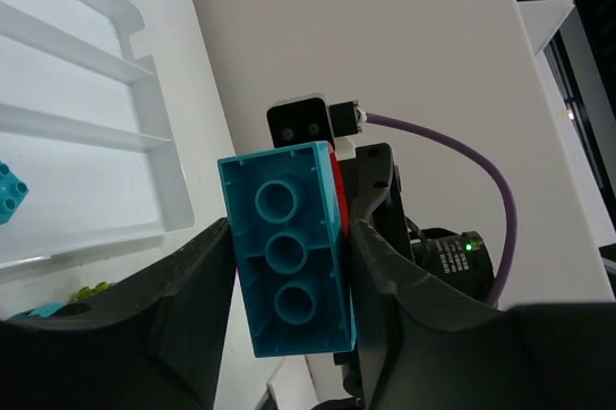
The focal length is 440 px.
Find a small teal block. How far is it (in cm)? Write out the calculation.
Position in the image: (281, 198)
Edge pixels: (272, 149), (308, 352)
Size in the image = √((308 - 272)² + (352 - 149)²) = 206 px
Actual size ≈ 6.4 cm
Depth = focal length · actual size / size in the image = 440 · 6.4 / 206 = 13.7 cm
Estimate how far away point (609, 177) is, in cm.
337.4
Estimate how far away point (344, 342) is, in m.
0.136
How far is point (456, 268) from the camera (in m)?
0.292
